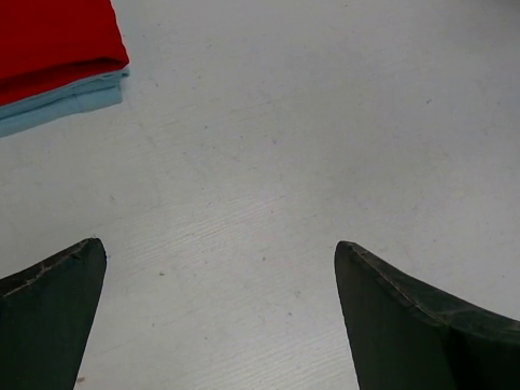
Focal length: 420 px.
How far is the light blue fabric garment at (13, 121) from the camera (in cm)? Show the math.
Physical span: about 2.5 cm
Endpoints: (9, 105), (17, 132)
Apparent span = sqrt((17 - 9)^2 + (132 - 105)^2) = 28 px
Depth = focal length * physical span / apparent span = 420 * 2.5 / 28 = 37.5 cm
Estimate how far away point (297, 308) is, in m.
0.39
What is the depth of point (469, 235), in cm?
45.1
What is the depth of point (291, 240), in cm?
40.3
